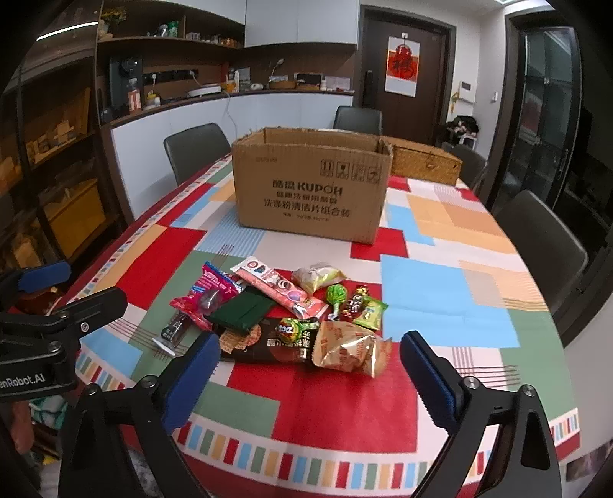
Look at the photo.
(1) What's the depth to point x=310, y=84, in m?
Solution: approximately 1.76 m
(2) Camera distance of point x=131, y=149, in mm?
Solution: approximately 737 mm
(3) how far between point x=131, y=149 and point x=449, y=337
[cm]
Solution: approximately 124 cm
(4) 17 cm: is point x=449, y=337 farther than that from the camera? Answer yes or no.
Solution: yes
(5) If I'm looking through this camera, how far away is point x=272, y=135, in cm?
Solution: approximately 41 cm
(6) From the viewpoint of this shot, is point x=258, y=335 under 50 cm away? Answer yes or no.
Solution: yes
